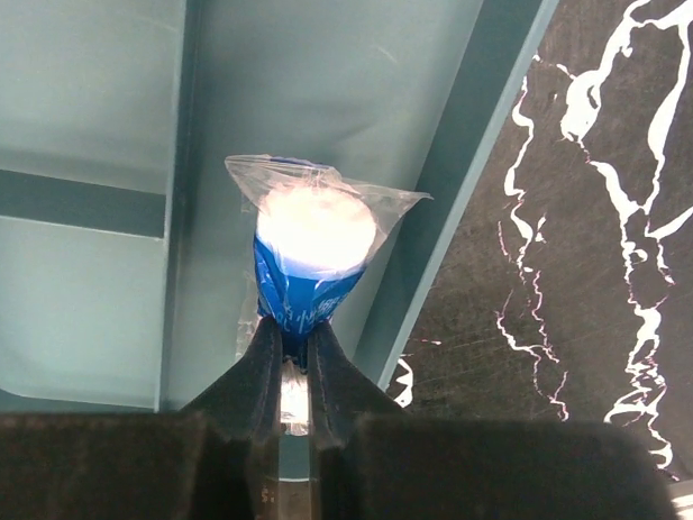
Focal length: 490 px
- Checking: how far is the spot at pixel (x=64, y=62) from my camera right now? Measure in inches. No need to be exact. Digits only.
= 5
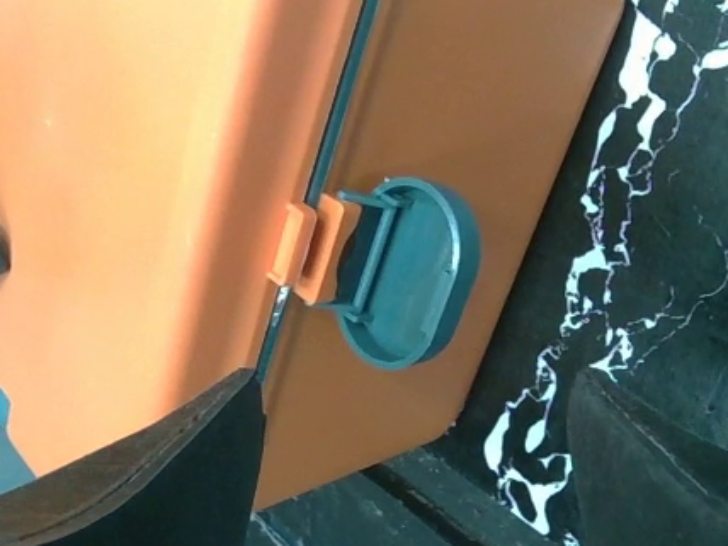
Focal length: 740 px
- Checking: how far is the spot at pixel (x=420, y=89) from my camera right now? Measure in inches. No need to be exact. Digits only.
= 7
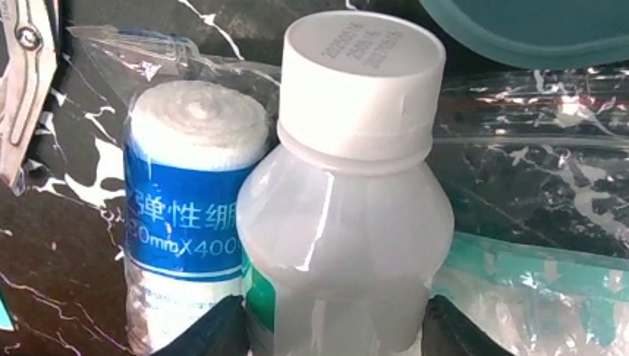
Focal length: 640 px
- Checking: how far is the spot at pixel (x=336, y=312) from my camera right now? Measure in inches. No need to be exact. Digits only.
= 5
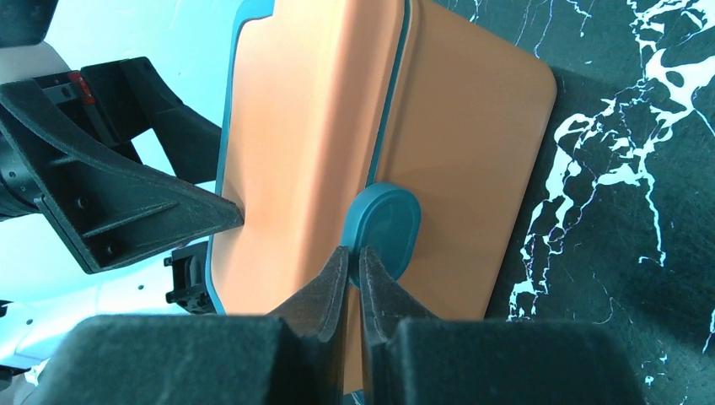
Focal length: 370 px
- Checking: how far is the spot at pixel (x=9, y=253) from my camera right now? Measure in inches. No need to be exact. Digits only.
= 23
